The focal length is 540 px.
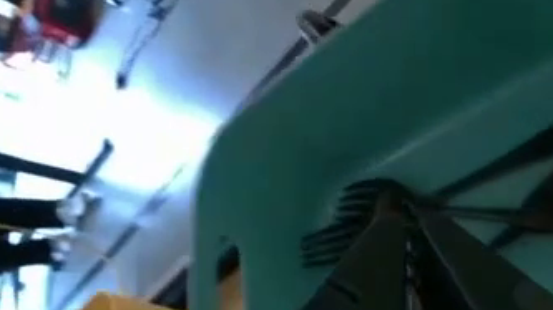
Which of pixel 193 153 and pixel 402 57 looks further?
pixel 193 153

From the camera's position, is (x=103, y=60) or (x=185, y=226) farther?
(x=103, y=60)

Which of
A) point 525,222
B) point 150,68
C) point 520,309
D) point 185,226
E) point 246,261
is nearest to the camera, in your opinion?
point 520,309

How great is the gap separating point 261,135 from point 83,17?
4.248 meters

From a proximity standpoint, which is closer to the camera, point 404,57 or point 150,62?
point 404,57

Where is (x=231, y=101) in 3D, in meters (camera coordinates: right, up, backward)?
(-0.175, 0.219, -2.257)

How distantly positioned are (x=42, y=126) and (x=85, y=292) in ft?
4.797

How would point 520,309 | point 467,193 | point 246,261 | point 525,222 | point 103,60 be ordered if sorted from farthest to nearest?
point 103,60, point 246,261, point 467,193, point 525,222, point 520,309

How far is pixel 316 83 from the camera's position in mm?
247

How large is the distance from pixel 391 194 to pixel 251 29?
2.110m

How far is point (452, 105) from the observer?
0.248 meters

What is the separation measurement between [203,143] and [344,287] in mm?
2298

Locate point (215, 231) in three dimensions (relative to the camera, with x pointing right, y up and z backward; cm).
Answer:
(-2.9, -3.8, -27.8)

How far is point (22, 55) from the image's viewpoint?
438.0 cm

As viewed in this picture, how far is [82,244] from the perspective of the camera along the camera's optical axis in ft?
10.152

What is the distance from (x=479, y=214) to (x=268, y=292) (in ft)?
0.371

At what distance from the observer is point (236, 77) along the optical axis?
2.278 metres

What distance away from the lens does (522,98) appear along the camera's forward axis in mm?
223

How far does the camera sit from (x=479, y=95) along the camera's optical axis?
0.785ft

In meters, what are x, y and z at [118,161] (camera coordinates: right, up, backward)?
(-0.825, -0.033, -3.031)

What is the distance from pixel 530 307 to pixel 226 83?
2.308 meters

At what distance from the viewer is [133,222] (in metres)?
2.665

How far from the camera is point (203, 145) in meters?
2.343
